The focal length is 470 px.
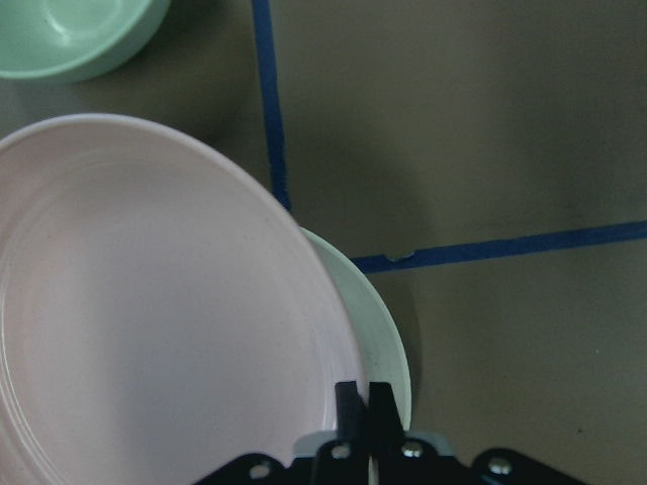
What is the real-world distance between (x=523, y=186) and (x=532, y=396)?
0.119 meters

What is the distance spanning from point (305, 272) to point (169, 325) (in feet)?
0.222

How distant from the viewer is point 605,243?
10.39 inches

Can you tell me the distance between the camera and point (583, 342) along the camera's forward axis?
26.5 cm

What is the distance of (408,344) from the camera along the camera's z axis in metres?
0.266

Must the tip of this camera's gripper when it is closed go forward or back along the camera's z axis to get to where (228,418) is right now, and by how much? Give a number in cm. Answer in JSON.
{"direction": "forward", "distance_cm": 3.0}

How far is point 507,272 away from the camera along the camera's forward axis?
265mm

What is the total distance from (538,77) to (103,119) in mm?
227

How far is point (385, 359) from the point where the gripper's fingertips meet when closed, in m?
0.087

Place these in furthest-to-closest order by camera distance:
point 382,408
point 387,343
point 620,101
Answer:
point 620,101, point 387,343, point 382,408

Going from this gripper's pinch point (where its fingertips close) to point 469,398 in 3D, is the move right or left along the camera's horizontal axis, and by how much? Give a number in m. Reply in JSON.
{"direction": "right", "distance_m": 0.069}

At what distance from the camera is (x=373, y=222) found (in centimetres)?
26.5

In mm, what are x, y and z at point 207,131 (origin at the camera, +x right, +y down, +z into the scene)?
(-67, -64, 266)

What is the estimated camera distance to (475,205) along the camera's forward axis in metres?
0.265

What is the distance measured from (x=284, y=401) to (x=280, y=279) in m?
0.050

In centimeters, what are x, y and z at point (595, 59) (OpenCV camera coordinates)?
(15.2, -10.4, 26.3)

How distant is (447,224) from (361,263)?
0.174 ft

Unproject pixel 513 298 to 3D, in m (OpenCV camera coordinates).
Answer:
(0.106, 0.031, 0.265)

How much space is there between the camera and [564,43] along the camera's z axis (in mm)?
263

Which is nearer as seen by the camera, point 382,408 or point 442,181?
point 382,408

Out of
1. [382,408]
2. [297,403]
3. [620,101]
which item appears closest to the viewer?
[382,408]

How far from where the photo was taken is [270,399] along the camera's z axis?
0.184 m

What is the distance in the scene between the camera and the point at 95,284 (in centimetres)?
19.2

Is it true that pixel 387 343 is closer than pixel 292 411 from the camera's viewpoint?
No

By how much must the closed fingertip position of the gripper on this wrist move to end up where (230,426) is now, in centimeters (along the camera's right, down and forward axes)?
(-5.1, 1.7, 3.0)

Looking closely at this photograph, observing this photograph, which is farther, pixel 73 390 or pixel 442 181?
pixel 442 181

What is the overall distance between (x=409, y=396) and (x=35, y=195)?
0.190 metres
